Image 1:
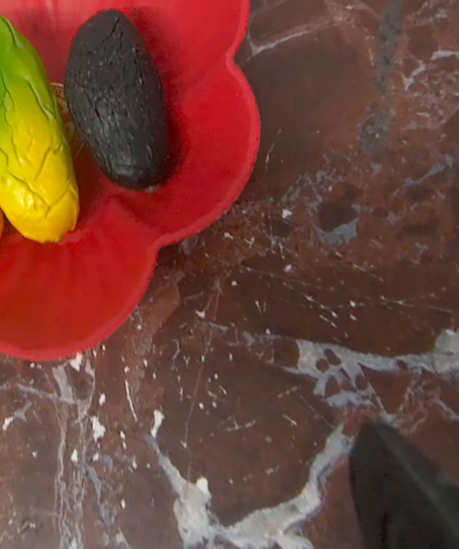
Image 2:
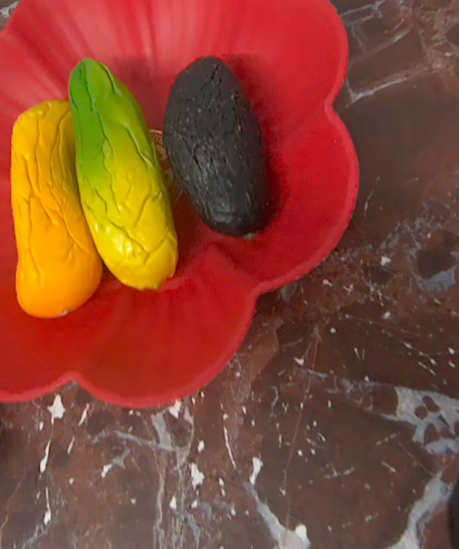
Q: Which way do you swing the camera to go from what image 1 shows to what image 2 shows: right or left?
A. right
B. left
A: B
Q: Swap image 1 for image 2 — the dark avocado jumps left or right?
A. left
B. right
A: B
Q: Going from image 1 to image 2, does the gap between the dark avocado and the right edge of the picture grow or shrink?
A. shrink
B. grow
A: A
